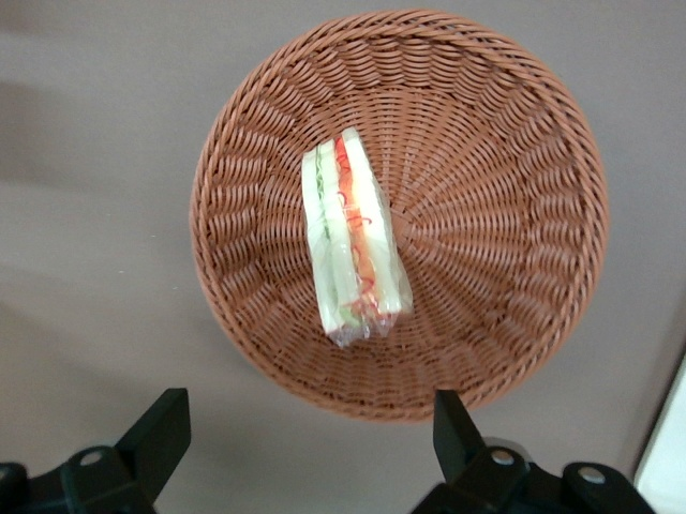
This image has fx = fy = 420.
Q1. I'd like the distance from the camera to the point at (505, 391). I need it in centimetres. Round it.
A1. 30

Q2. which is deeper the point at (334, 134) or the point at (233, 413)
A2. point at (233, 413)

Q3. If you measured straight from the point at (112, 75) to the point at (233, 413) with a ruler, what would you get? I need it in centimetres. Round it.
A3. 32

Q4. camera to the point at (169, 457) distance pls
I need it in centimetres. Round it.
A4. 13

